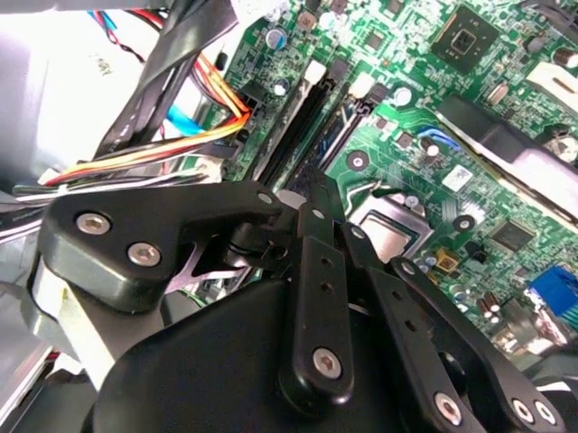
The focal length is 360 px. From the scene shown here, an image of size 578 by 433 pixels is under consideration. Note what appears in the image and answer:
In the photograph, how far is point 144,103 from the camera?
0.411ft

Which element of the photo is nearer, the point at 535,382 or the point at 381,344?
the point at 381,344

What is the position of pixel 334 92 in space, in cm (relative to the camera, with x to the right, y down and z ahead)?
(2.2, -5.7, 16.9)

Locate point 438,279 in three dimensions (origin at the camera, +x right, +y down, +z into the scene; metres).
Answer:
(0.096, 0.042, 0.227)

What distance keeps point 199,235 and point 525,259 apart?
20.8 centimetres

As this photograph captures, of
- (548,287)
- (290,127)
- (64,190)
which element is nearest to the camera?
(64,190)

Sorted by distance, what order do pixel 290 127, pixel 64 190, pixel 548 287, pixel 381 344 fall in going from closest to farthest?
pixel 381 344, pixel 64 190, pixel 290 127, pixel 548 287

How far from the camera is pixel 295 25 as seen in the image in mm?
157

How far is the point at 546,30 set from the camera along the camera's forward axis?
0.501 feet

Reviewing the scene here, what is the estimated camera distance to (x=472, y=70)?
16.4 centimetres

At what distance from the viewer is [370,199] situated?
0.196 metres

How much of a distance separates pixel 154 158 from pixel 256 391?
0.105 m

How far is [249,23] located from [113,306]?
0.078 meters

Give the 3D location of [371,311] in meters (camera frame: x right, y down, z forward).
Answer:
(0.022, 0.026, 0.094)

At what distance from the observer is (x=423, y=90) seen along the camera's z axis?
170mm

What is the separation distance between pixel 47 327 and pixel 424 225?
181 mm

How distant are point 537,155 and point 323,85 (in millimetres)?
86

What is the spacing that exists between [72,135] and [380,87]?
0.176 m

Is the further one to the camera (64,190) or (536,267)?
(536,267)

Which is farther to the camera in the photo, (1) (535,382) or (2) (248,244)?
(1) (535,382)

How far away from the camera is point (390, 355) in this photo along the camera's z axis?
79 millimetres

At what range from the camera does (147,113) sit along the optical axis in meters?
0.133

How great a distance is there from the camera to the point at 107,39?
12.8 cm
